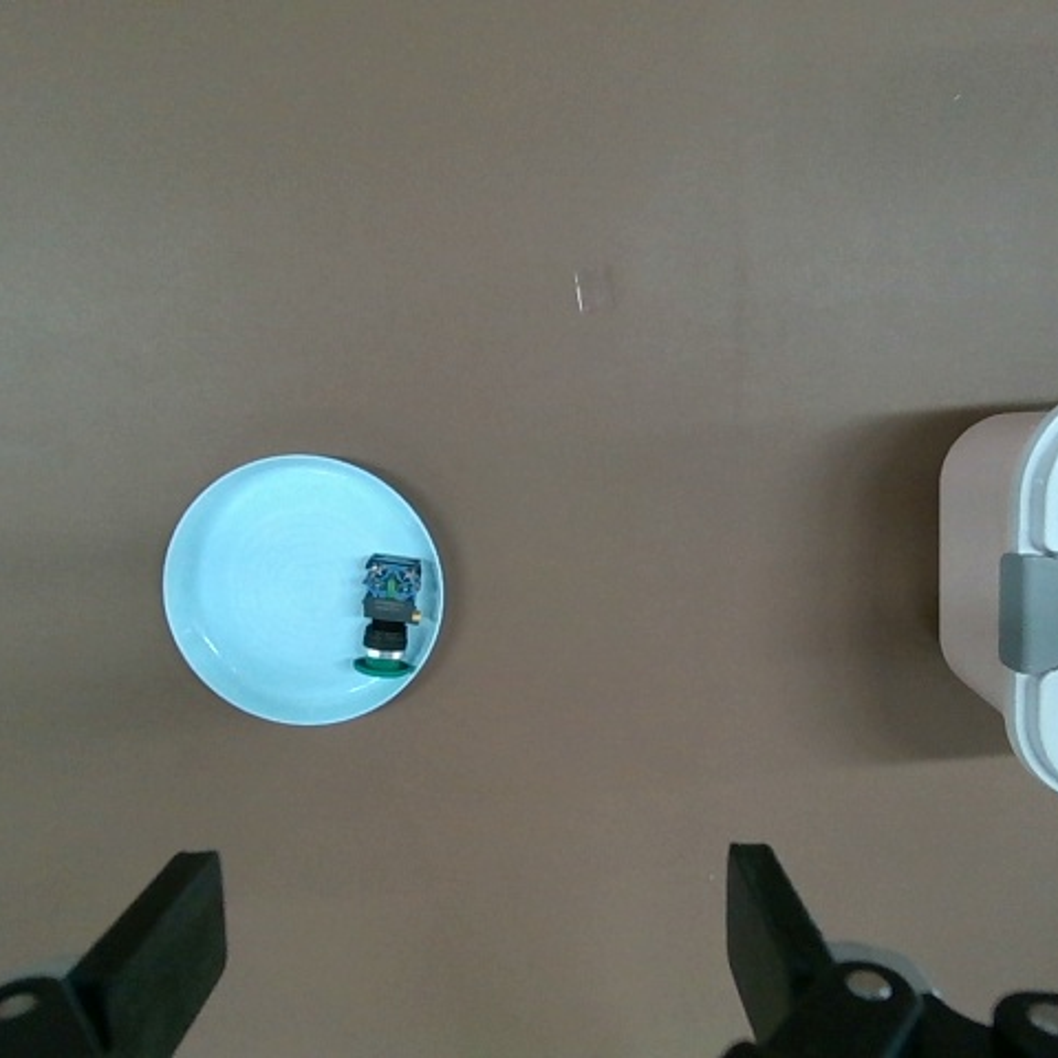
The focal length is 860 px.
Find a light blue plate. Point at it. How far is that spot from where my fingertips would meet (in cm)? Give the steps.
Where the fingertips would meet: at (480, 861), depth ≈ 16.4 cm
Light blue plate: at (270, 549), depth ≈ 57.7 cm
Forward = object depth − fingertip depth = 57.7 − 16.4 = 41.3 cm
Right of the fingertips ≈ -16.8 cm
Down from the fingertips ≈ -5.5 cm
Total distance = √(forward² + right² + down²) = √(41.3² + (-16.8)² + (-5.5)²) = 44.9 cm
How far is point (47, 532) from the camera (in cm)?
57.0
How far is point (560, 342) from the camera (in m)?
0.563
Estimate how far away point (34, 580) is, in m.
0.575
